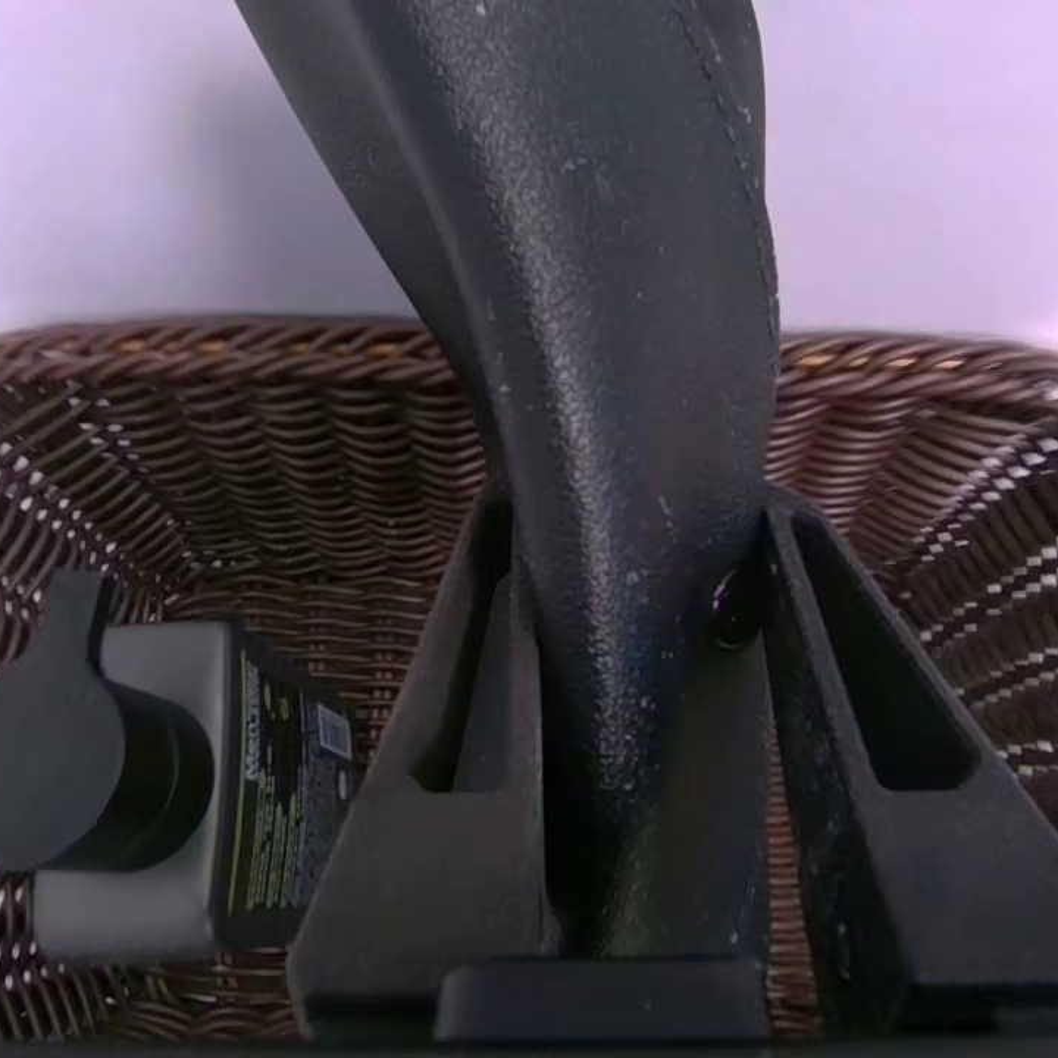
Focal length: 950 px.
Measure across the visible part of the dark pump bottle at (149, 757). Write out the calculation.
Physical span ≈ 6.6 cm
Edges: (63, 959), (207, 623)
Apparent span = √((207 − 63)² + (959 − 623)²) = 366 px
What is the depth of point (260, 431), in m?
0.248
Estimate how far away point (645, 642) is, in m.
0.098
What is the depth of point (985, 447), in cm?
24.2
